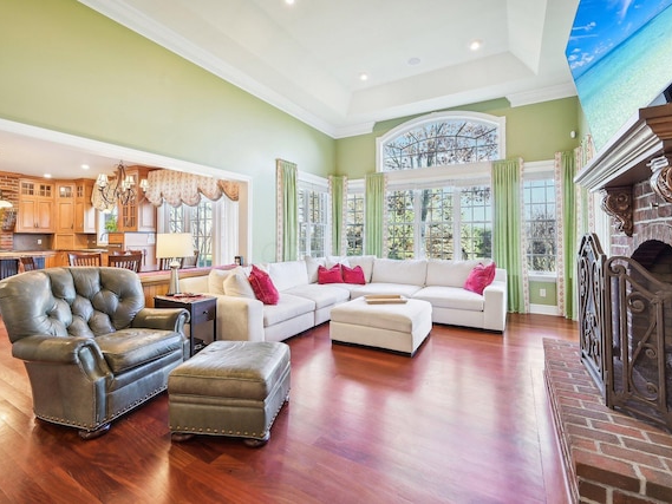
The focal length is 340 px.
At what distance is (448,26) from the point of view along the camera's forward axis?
13.3 feet

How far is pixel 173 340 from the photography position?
2520 millimetres

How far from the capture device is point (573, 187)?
4849 mm

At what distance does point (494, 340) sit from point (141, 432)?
3492 mm

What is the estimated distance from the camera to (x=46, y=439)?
77.4 inches

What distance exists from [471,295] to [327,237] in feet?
10.3

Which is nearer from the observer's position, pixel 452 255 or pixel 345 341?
pixel 345 341

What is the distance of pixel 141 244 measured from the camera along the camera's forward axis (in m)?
6.81

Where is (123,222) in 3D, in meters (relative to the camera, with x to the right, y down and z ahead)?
(-4.34, -0.60, 6.96)

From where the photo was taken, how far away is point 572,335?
4.03m

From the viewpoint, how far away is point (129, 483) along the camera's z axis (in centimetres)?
161

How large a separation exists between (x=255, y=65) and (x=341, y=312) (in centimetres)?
330

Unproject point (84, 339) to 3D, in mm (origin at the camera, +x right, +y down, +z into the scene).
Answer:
(-1502, 522, 2035)

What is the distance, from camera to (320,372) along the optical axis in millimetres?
2972

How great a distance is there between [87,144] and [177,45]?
1568 millimetres

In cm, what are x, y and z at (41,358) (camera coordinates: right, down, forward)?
(-171, 62, 198)

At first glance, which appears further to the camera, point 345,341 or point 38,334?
point 345,341

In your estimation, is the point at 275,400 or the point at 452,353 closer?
the point at 275,400

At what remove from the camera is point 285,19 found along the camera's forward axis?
390 cm

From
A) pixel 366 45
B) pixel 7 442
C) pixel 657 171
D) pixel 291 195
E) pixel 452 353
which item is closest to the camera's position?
pixel 657 171

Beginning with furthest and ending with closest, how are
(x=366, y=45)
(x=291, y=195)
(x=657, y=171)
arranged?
1. (x=291, y=195)
2. (x=366, y=45)
3. (x=657, y=171)

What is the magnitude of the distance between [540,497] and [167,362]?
2383mm

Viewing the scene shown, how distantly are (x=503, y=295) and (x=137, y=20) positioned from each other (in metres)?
4.94
